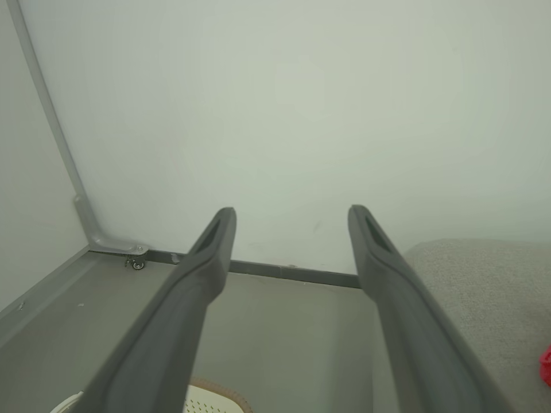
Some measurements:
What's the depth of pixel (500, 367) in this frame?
About 251 mm.
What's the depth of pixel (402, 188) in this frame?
About 685 mm.
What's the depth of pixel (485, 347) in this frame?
About 274 mm.
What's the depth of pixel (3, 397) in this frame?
About 594 mm.
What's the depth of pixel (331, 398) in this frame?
About 583 mm.
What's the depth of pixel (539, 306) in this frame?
About 298 mm.
